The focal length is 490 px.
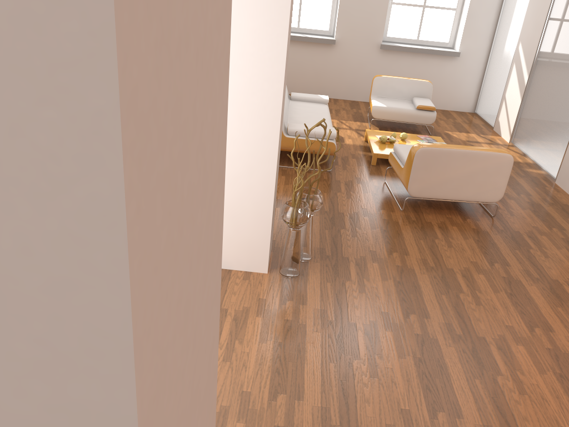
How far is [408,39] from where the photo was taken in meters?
8.64

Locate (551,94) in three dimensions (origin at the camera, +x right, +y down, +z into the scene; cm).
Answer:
(331, -147, 611)

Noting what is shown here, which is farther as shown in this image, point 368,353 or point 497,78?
point 497,78

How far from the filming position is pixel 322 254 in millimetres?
3785

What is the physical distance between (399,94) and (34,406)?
7.53 metres

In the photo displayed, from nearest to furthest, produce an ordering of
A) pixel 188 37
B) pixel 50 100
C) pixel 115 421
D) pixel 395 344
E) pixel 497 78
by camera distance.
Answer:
pixel 50 100
pixel 115 421
pixel 188 37
pixel 395 344
pixel 497 78

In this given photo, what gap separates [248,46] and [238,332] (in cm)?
165

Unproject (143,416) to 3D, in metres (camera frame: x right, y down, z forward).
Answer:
(-0.15, 0.21, 0.51)

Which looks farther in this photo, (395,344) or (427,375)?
(395,344)

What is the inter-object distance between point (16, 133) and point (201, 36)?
29cm

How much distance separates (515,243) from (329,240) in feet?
5.43

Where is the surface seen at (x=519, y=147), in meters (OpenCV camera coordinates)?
(3.27, -0.92, 6.84)

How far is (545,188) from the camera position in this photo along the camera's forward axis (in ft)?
18.2

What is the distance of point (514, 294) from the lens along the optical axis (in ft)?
11.5

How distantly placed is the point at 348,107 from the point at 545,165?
3.30 meters

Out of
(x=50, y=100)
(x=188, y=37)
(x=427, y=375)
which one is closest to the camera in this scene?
(x=50, y=100)

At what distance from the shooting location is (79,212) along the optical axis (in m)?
0.39

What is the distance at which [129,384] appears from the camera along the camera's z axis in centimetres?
47

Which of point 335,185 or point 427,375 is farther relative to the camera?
point 335,185

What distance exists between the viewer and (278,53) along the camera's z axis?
9.29ft

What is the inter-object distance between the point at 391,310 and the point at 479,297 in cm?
71

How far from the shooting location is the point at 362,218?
14.5 ft

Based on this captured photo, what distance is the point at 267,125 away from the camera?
3017 mm
